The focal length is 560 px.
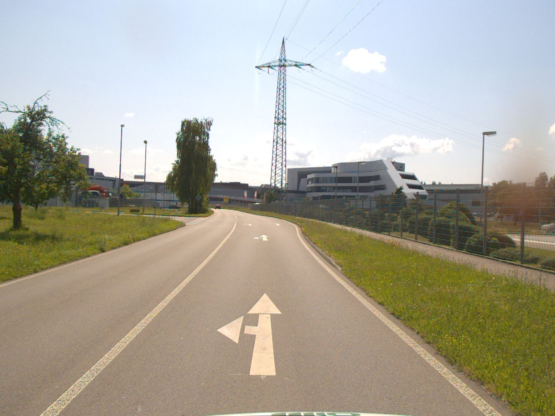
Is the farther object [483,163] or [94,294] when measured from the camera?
[483,163]

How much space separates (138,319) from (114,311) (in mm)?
783

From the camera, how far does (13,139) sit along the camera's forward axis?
21.9m

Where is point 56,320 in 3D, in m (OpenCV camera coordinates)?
(-2.99, 1.44, 7.61)

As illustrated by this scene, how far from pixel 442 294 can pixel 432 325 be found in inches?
98.5

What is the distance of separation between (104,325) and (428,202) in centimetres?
1847

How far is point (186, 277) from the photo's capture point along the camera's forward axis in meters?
12.3

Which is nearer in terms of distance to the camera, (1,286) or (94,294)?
(94,294)

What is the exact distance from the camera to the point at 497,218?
16763 mm

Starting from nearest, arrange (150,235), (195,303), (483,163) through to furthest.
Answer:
(195,303) → (150,235) → (483,163)

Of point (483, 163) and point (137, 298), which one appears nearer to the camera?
point (137, 298)

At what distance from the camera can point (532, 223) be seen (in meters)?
14.6

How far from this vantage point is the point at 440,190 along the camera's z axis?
867 inches

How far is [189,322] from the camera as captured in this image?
7.48 metres

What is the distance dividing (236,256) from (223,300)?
8.11 metres

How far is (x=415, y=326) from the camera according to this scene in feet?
23.9

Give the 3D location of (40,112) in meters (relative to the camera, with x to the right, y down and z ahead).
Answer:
(-10.01, -3.84, 23.84)

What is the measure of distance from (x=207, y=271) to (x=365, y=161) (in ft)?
189

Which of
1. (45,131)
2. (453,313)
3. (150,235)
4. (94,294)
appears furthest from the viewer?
(150,235)

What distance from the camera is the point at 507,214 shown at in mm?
16108

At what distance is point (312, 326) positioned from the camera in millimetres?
7316

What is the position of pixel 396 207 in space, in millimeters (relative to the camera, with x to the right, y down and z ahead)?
(6169, -31, 28909)

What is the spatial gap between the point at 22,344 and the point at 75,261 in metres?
9.72
